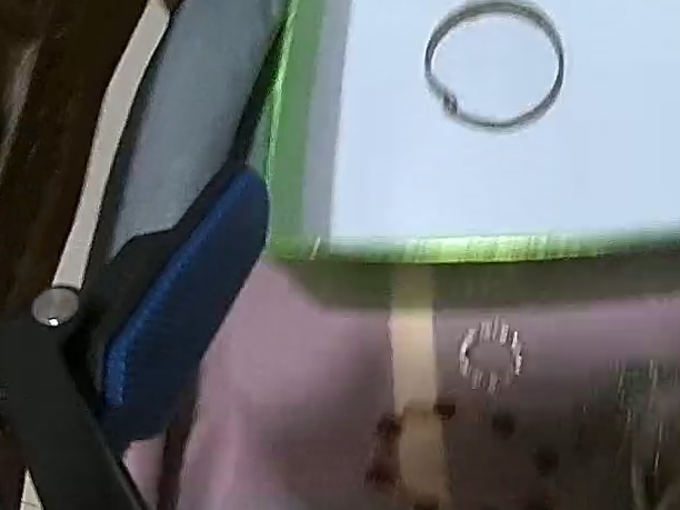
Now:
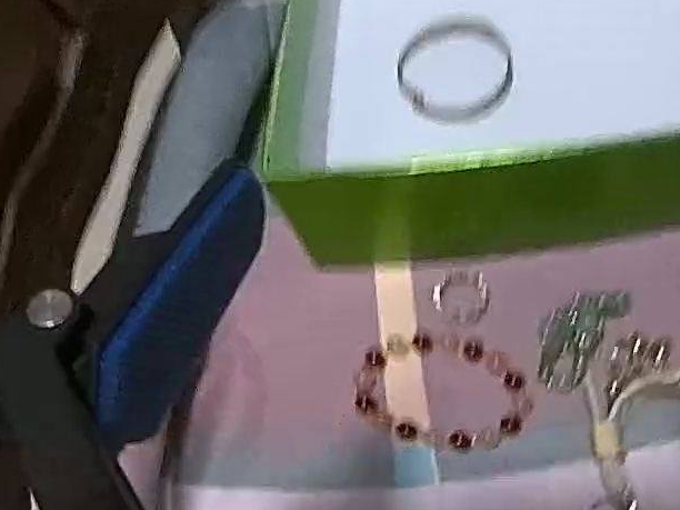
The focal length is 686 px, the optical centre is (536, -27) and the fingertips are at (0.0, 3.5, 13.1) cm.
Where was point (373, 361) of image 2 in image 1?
[387, 429]
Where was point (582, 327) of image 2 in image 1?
[626, 402]
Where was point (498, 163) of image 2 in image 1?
[537, 229]
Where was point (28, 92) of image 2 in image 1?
out of view
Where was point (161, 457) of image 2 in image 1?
[158, 493]
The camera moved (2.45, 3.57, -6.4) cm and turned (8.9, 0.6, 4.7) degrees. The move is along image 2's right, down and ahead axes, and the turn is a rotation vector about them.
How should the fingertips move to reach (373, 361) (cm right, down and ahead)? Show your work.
Match in image 1: (387, 429)
Lens distortion: too large to triangulate
Depth ≈ 22.6 cm
Right of the camera ≈ -6.2 cm
Down from the camera ≈ 14.8 cm
Offset = (right, down, depth) - fingertips = (-6.2, 14.8, 22.6) - (0.0, 3.5, 13.1) = (-6.2, 11.3, 9.5) cm
Is that point where the fingertips would close? no
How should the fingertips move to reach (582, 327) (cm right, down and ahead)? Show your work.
Match in image 1: (626, 402)
Lens distortion: too large to triangulate
Depth ≈ 23.9 cm
Right of the camera ≈ 1.8 cm
Down from the camera ≈ 13.7 cm
Offset = (right, down, depth) - fingertips = (1.8, 13.7, 23.9) - (0.0, 3.5, 13.1) = (1.8, 10.2, 10.8) cm
Is that point where the fingertips would close? no
